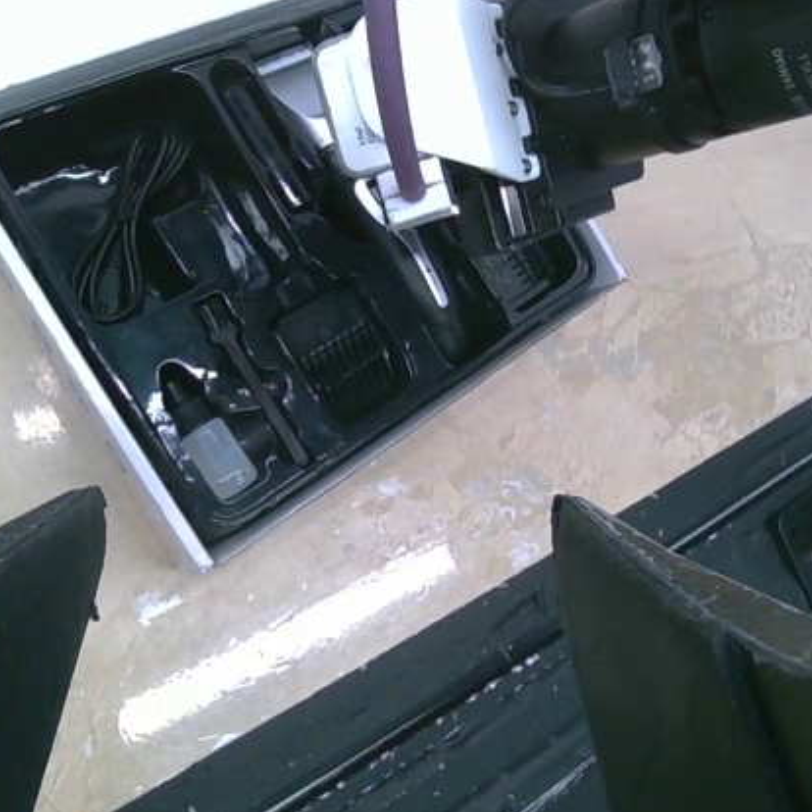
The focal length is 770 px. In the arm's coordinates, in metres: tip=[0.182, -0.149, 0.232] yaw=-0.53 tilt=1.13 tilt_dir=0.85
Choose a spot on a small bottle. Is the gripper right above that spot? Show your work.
Small bottle: pixel (208, 440)
Going straight down, the gripper lands at: (184, 540)
Offset right in the image ~ 0.008 m
Offset up in the image ~ 0.041 m
Image right, in the arm's axes = (cos(yaw), sin(yaw)) = (cos(-0.53), sin(-0.53)) = (0.863, -0.506)
Image up, in the arm's axes = (-sin(yaw), cos(yaw)) = (0.506, 0.863)
Move = offset right * image right + offset up * image up = 0.008 * (0.863, -0.506) + 0.041 * (0.506, 0.863) = (0.028, 0.031) m
Target = tip + move = (0.182, -0.149) + (0.028, 0.031) = (0.210, -0.118) m
Distance to move = sqrt(0.028**2 + 0.031**2) = 0.042 m
Lined up (within 0.02 m)? 0.042 >= 0.02, so no
